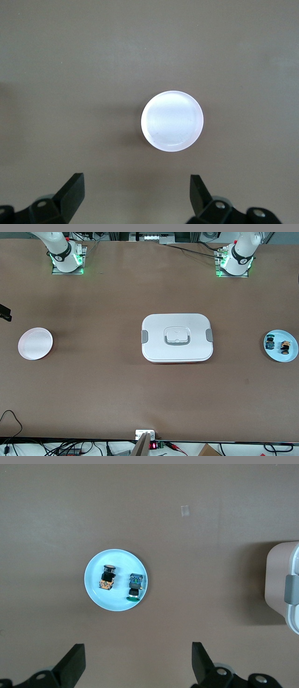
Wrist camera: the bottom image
- Determine the vertical component, in the gripper camera image, of the orange switch at (x=107, y=578)'s offset from the gripper's pointing line. [mm]
= 30 up
- Depth estimate for the orange switch at (x=107, y=578), please. [mm]
= 510
- Which way and how far, horizontally and vertically, to line the fingers up with the small blue-and-black component at (x=134, y=586) in mm?
= 36 left and 6 up
